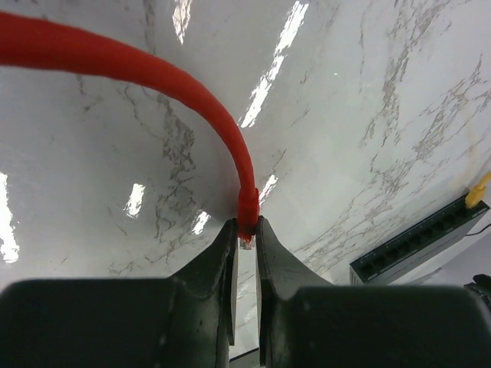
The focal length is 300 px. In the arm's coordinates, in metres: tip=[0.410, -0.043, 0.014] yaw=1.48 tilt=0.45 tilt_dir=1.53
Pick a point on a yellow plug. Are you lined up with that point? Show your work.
Yellow plug: at (474, 197)
Going straight down, the gripper lands at: (246, 222)
Error right in the image: about 0.252 m
Error up in the image: about -0.113 m, after correcting for the viewing angle (in raw pixels, the point is above the landing spot)
Image right, in the arm's axes = (cos(yaw), sin(yaw)) = (cos(1.48), sin(1.48)) = (0.091, 0.996)
Image up, in the arm's axes = (-sin(yaw), cos(yaw)) = (-0.996, 0.091)
Move = error right * image right + error up * image up = 0.252 * (0.091, 0.996) + (-0.113) * (-0.996, 0.091) = (0.135, 0.241) m
Goal = tip + move = (0.410, -0.043) + (0.135, 0.241) = (0.545, 0.198) m
Distance to move = sqrt(0.135^2 + 0.241^2) = 0.276 m
Lined up (within 0.02 m)? 0.276 >= 0.02, so no
